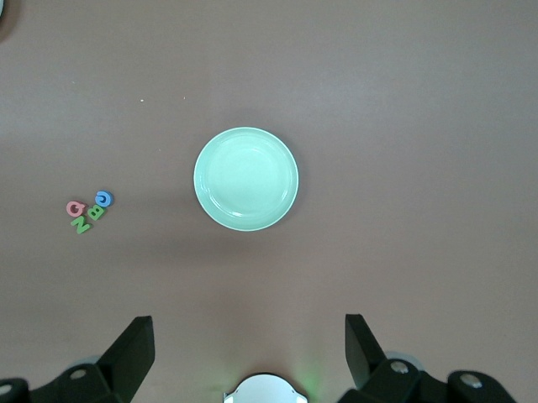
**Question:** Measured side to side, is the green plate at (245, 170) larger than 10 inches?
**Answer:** nope

